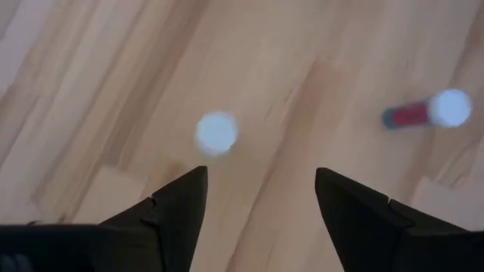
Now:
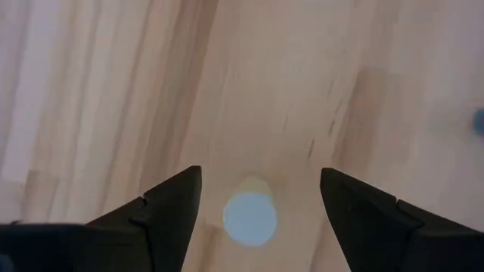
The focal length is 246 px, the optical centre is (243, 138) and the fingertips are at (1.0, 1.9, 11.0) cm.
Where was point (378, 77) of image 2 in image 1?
[325, 70]
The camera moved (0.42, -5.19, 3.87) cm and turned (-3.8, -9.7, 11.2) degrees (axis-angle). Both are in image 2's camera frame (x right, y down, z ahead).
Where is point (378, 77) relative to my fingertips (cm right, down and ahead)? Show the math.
Same point in image 1: (325, 70)
Lens distortion: small
Without the rotation = (325, 70) rotated by (3.8, 9.7, -11.2) degrees = (358, 26)
Parallax in y = 26 - 77 = -51 px
Pixels from centre = 26 - 138 = -112 px
Depth = (focal length × move down - pixels from centre × move ahead) / parallax = (246 × (-5.19) - (-112) × 3.87) / (-51) = (-1276.74 - (-433.44)) / (-51) = -843.3 / (-51) = 16.5 cm
Right of the camera = (x - centre x) × depth / focal length = (378 - 243) × 16.5 / 246 = 9.1 cm
Down from the camera = (y - centre y) × depth / focal length = (77 - 138) × 16.5 / 246 = -4.1 cm
Offset = (right, down, depth) - fingertips = (9.1, -4.1, 16.5) - (1.0, 1.9, 11.0) = (8.1, -6.0, 5.5) cm
Between the fingers? no
